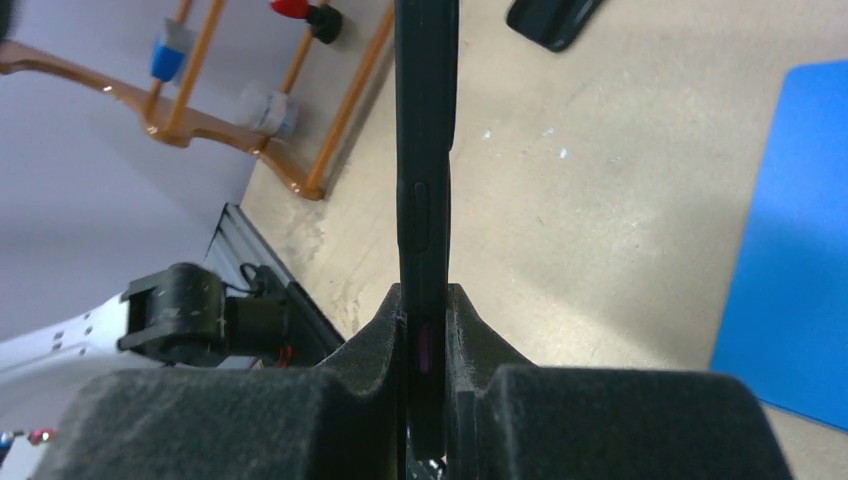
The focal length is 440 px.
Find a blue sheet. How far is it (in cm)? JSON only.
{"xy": [781, 345], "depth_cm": 19.3}
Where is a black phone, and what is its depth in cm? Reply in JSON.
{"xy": [549, 20], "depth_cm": 31.1}
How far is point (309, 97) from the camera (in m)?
0.54
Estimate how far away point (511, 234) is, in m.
0.31
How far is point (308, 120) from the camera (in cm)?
53.5
